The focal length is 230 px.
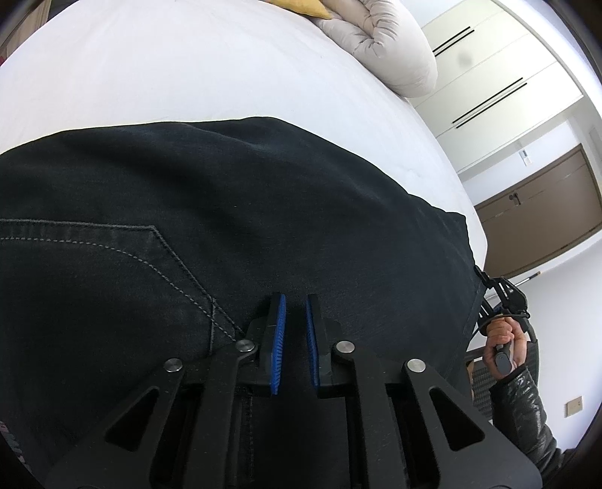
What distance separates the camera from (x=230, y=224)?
0.382 feet

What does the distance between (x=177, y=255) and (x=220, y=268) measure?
22mm

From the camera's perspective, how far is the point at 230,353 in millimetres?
72

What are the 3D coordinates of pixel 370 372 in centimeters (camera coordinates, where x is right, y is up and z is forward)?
(2.4, -4.1, 6.4)

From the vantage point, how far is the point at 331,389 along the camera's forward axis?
65 millimetres

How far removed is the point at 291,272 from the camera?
13.2 cm

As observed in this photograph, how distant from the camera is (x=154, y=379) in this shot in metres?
0.056

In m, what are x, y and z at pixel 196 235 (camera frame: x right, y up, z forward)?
(-0.048, 0.004, 0.107)

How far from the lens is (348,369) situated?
2.83 inches

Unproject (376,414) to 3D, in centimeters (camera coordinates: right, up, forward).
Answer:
(2.1, -4.5, 4.7)

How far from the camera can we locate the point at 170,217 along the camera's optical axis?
0.102 meters

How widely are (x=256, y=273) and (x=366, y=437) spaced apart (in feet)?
0.306

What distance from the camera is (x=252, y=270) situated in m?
0.118

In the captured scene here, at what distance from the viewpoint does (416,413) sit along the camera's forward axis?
0.048 m
